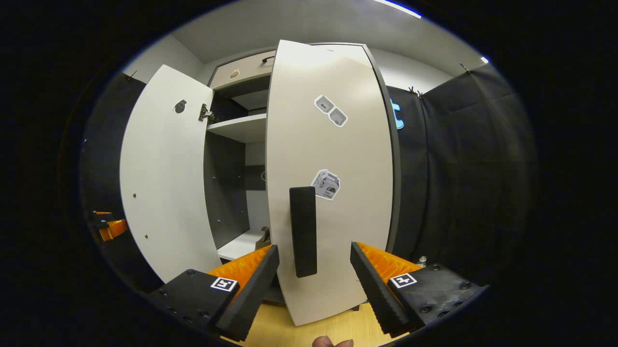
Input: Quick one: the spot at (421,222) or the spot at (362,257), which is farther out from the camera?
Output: spot at (421,222)
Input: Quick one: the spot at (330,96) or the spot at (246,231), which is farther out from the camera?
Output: spot at (246,231)
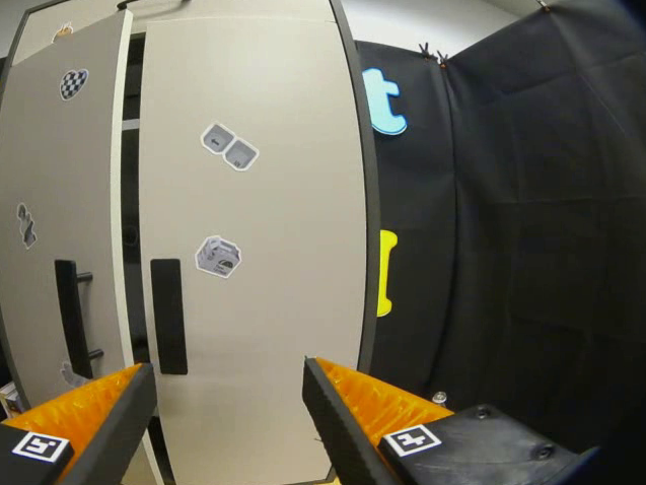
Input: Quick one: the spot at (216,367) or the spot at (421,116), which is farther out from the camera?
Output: spot at (421,116)
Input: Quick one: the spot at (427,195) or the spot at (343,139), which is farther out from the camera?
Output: spot at (427,195)
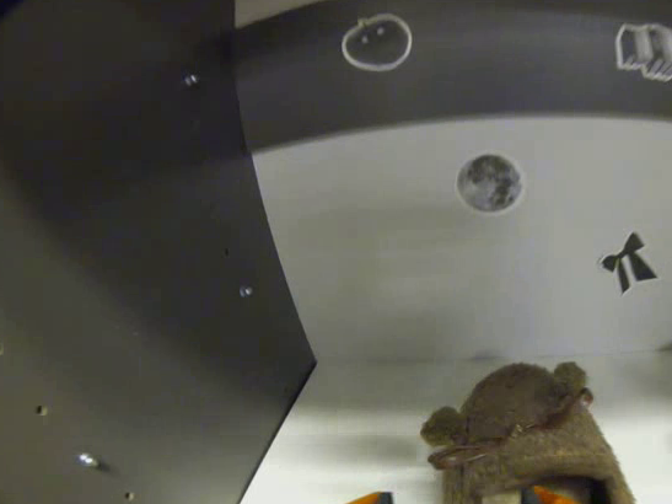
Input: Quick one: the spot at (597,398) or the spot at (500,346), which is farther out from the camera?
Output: spot at (500,346)
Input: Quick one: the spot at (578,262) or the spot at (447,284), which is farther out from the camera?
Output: spot at (447,284)
